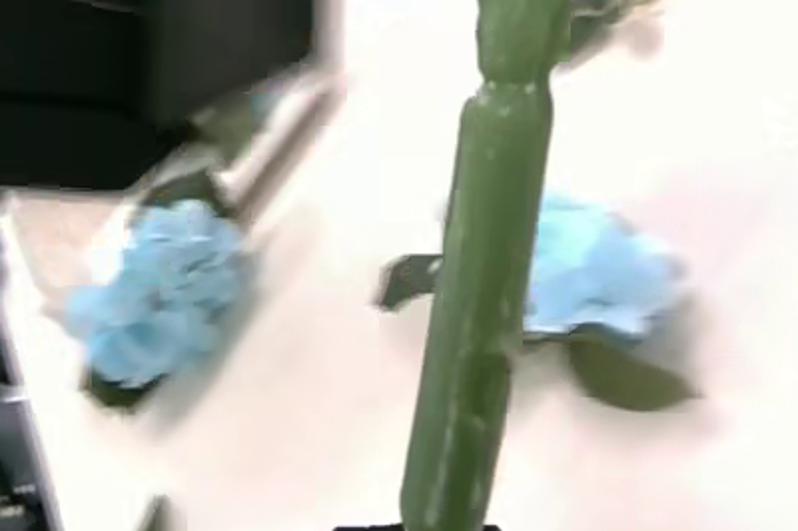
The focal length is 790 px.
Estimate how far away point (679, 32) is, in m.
0.563
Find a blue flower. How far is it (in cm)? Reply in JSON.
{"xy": [172, 284], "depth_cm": 69.5}
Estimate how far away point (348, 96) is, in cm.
79.6
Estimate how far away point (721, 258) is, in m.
0.451
